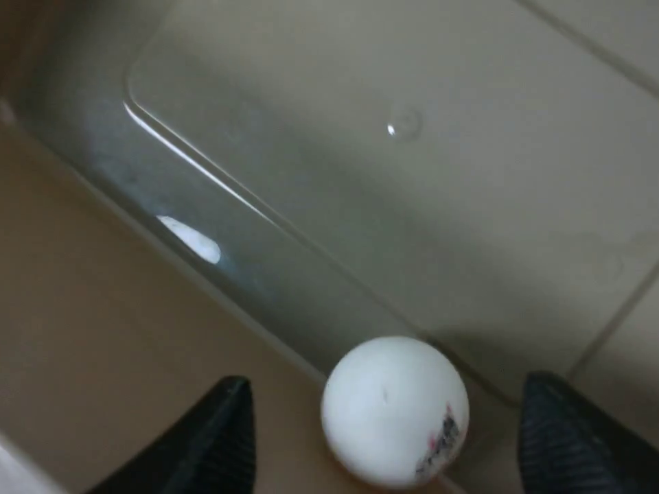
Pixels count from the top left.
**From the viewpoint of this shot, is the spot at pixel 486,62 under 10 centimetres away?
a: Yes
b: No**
b

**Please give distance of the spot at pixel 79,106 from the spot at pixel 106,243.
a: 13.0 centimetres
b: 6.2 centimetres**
b

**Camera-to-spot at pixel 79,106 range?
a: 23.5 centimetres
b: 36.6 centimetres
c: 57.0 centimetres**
a

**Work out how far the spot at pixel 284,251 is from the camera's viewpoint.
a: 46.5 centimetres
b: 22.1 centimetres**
b

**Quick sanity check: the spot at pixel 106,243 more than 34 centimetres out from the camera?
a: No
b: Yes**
a

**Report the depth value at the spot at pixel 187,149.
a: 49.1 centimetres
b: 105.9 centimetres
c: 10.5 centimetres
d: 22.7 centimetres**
d

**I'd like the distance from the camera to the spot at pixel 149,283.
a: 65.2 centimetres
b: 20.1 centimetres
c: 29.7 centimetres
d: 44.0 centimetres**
b

